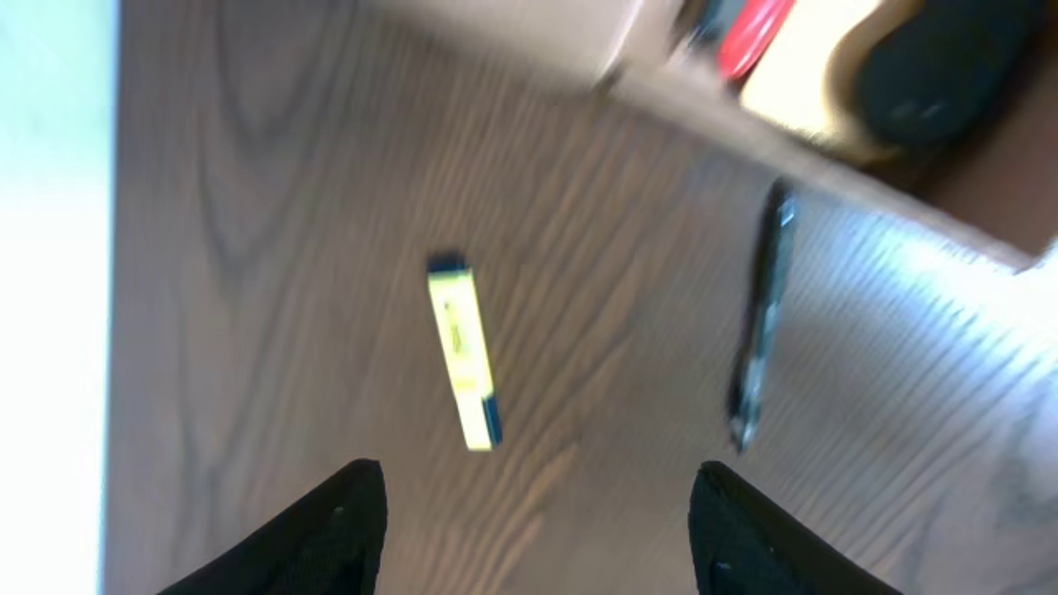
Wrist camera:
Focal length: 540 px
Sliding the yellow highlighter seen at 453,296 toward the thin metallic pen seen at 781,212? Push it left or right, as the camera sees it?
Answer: right
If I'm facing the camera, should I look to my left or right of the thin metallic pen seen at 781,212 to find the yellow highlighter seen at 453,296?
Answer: right
